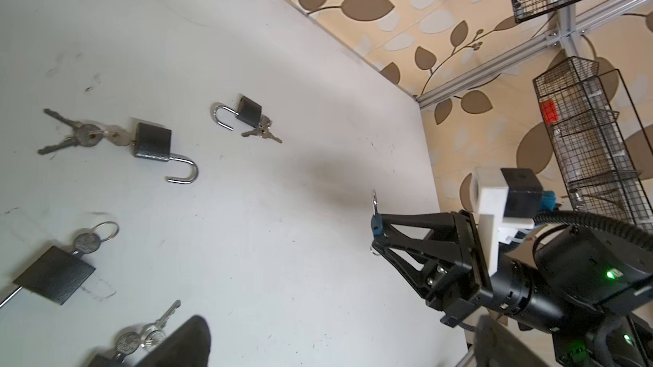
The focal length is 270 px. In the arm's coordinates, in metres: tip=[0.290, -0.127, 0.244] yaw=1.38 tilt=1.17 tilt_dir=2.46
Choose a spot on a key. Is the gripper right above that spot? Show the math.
Key: pixel (151, 334)
Going straight down, the gripper lands at: (141, 330)
Error right in the picture: about 0.009 m
Error up in the picture: about -0.003 m
Picture right, in the arm's axes = (cos(yaw), sin(yaw)) = (cos(1.38), sin(1.38)) = (0.190, 0.982)
Picture up, in the arm's axes = (-sin(yaw), cos(yaw)) = (-0.982, 0.190)
Move = error right * picture right + error up * picture up = 0.009 * (0.190, 0.982) + (-0.003) * (-0.982, 0.190) = (0.005, 0.008) m
New position = tip + move = (0.290, -0.127) + (0.005, 0.008) = (0.295, -0.119) m
Length of the move = sqrt(0.005^2 + 0.008^2) = 0.009 m
Lined up (within 0.02 m)? 0.009 < 0.02, so yes
